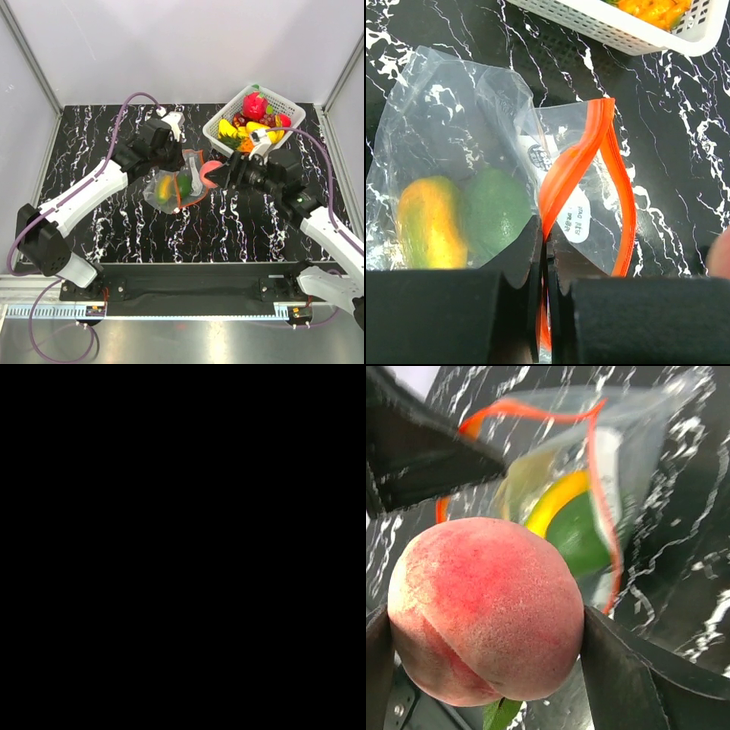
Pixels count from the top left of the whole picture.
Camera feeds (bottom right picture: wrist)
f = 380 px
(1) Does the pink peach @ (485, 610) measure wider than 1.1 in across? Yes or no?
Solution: Yes
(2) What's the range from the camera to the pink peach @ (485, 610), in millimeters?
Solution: 113 mm
